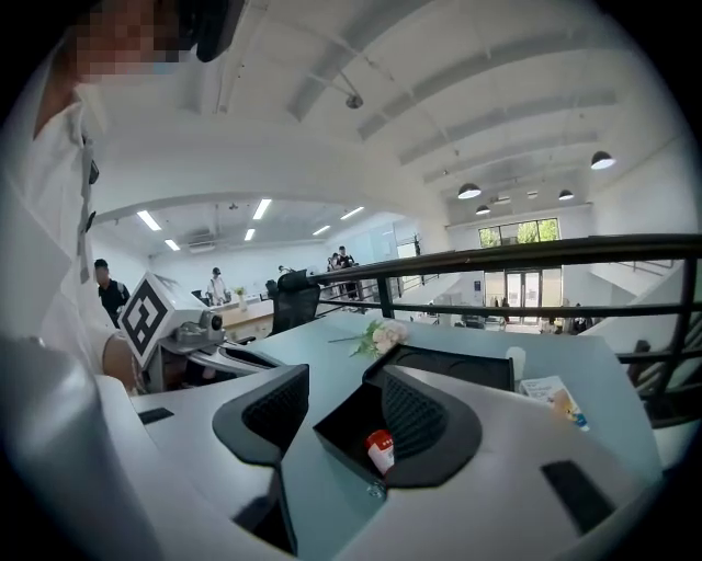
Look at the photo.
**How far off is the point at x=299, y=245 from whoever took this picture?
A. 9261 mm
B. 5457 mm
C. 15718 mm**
B

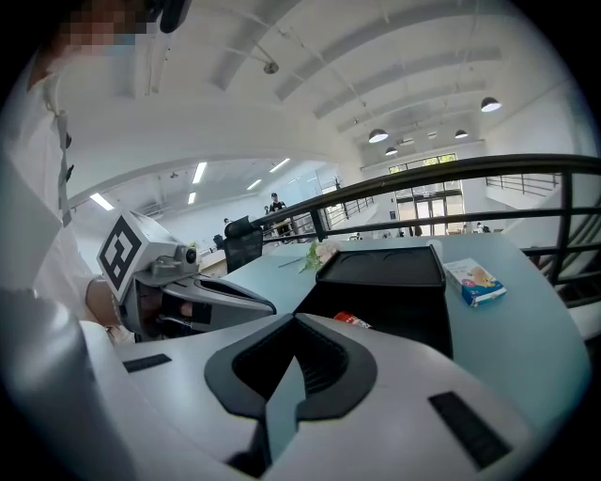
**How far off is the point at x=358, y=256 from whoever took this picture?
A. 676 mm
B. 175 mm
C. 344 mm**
C

